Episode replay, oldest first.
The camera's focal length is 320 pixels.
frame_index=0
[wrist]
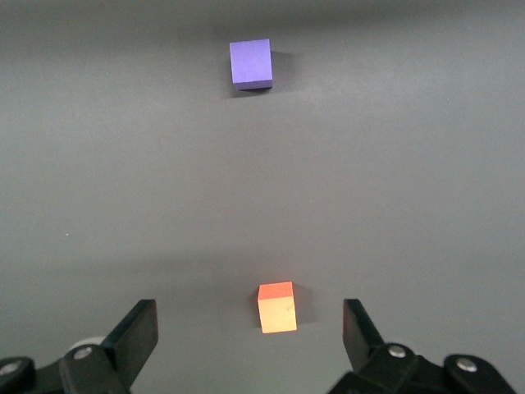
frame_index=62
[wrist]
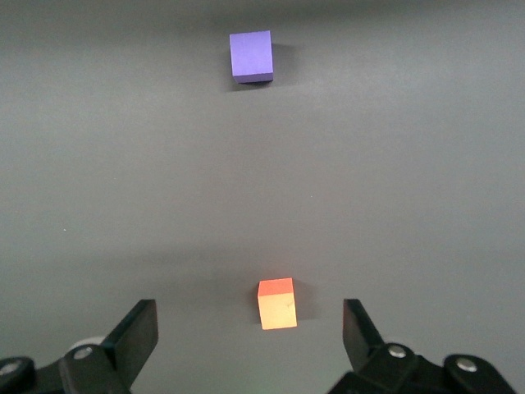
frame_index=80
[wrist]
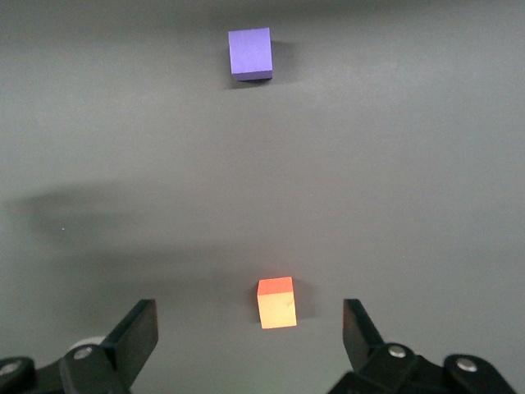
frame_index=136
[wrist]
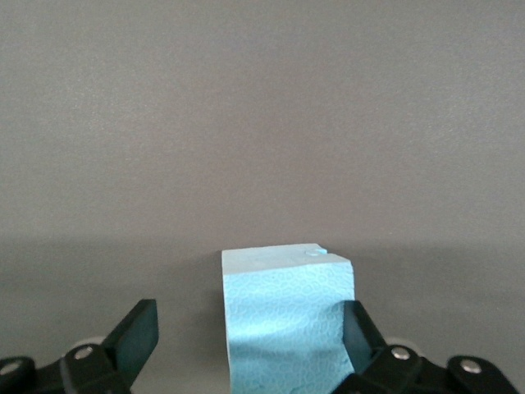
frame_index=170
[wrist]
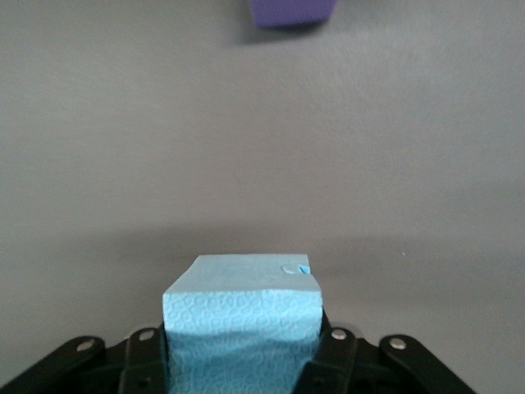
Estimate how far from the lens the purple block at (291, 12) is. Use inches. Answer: The depth is 9.3 inches.
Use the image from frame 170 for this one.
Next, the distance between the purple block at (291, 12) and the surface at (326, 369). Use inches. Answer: Best guess: 9.4 inches.
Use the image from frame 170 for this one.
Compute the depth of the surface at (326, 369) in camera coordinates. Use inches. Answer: Its depth is about 3.6 inches.
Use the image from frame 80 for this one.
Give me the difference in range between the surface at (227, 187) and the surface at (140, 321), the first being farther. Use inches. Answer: Roughly 16.9 inches farther from the camera.
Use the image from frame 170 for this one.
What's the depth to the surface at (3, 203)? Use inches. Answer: 11.2 inches from the camera.
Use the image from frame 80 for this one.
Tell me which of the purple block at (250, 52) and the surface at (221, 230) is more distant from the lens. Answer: The surface at (221, 230) is the more distant one.
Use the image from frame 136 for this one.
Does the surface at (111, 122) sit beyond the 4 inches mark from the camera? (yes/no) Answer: Yes
